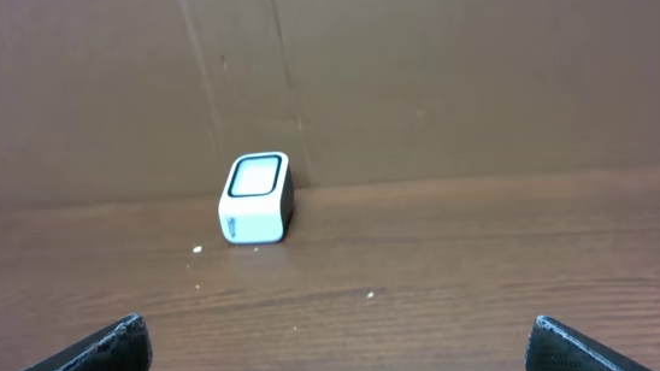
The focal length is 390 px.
How far back from the lens is the spot at <77, 145>?
[A] 1.632 meters [B] 2.441 meters [C] 0.729 meters [D] 1.091 meters
C
Which is the closer of the two, the spot at <597, 260> or the spot at <478, 121>?
[A] the spot at <597, 260> [B] the spot at <478, 121>
A
what is distance between the spot at <478, 121> and the spot at <413, 36>
[A] 0.312 meters [B] 0.160 meters [C] 0.609 meters [D] 1.188 meters
B
Distance of the spot at <228, 230> from the lens?
[A] 0.143 meters [B] 0.350 meters [C] 0.547 meters [D] 0.224 meters
C
how far away is the spot at <413, 36> from the camera in this shot
[A] 1.187 meters [B] 0.121 meters [C] 0.259 meters [D] 0.554 meters
D
Camera-to-spot at <516, 42> range?
[A] 0.246 meters [B] 1.167 meters [C] 0.536 meters
C
How far off is the spot at <221, 266> from whoever took this picture?
[A] 0.515 meters [B] 0.140 meters [C] 0.269 meters [D] 0.073 meters
A
Can you measure the spot at <77, 145> to the spot at <597, 260>?
[A] 0.836 meters [B] 1.364 meters [C] 2.227 meters
A
